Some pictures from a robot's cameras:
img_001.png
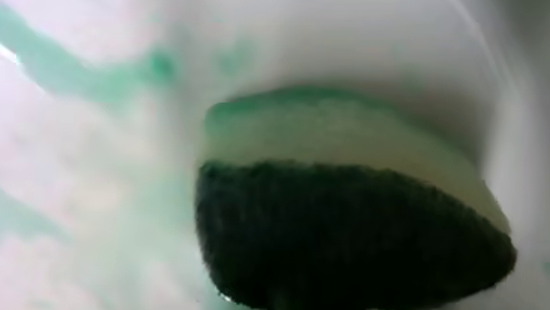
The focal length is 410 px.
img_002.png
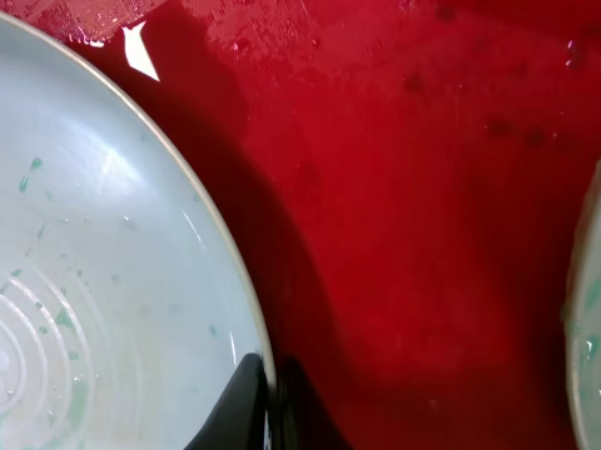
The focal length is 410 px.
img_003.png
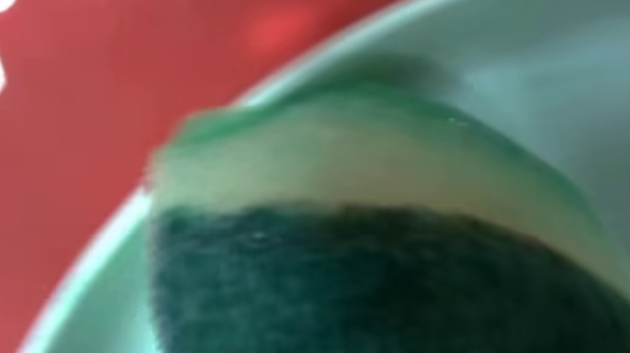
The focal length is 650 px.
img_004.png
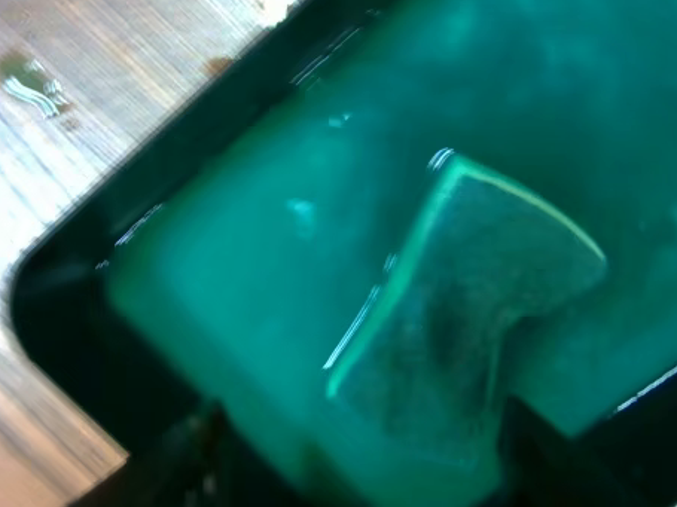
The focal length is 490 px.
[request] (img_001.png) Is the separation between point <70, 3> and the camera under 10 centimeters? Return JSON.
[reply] {"result": true}
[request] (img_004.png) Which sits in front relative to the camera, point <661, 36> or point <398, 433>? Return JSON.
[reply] {"result": "point <661, 36>"}
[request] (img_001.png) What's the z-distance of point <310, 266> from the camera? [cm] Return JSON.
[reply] {"result_cm": 7.5}
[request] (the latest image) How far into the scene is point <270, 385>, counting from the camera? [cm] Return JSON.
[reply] {"result_cm": 18.5}
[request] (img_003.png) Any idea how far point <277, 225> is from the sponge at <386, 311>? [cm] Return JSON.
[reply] {"result_cm": 1.5}
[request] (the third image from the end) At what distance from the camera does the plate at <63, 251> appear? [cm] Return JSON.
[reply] {"result_cm": 10.1}
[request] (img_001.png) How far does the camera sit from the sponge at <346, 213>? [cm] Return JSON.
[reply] {"result_cm": 7.2}
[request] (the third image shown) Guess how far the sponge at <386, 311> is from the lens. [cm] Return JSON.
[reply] {"result_cm": 7.2}
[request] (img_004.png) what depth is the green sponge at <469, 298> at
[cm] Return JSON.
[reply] {"result_cm": 17.1}
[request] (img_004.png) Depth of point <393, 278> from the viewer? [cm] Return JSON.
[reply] {"result_cm": 17.3}
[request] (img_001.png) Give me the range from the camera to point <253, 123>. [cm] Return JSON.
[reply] {"result_cm": 8.0}
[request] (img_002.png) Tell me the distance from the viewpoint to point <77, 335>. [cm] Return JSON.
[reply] {"result_cm": 10.5}
